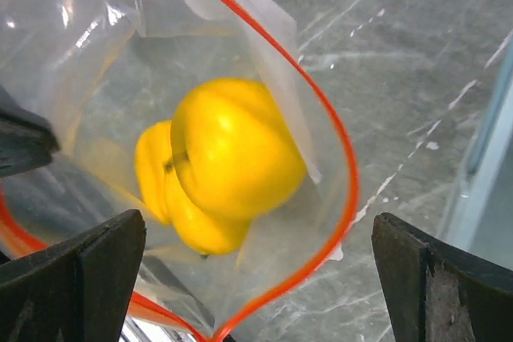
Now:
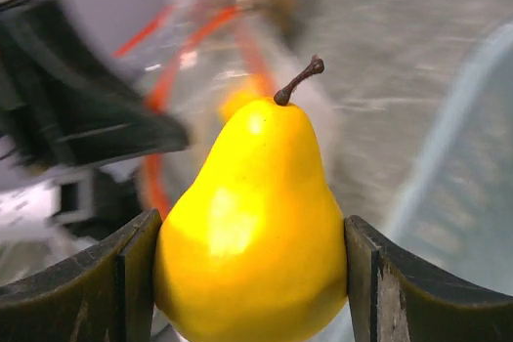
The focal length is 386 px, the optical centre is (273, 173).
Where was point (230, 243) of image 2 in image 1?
moved
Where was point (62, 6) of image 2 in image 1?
out of view
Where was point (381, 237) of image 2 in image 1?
on the gripper
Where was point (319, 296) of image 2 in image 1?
moved
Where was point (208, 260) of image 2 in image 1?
moved
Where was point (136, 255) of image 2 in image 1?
on the gripper
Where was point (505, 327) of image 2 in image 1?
on the gripper
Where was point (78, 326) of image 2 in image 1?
on the gripper
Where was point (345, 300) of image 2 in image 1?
on the gripper
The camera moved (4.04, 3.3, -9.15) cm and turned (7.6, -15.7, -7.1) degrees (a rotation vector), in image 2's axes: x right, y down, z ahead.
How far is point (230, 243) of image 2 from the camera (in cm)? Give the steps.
In image 1: it moved, so can't triangulate
Estimated depth ≈ 11.1 cm
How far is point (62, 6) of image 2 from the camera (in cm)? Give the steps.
In image 1: out of view, so can't triangulate
Estimated depth ≈ 23.5 cm
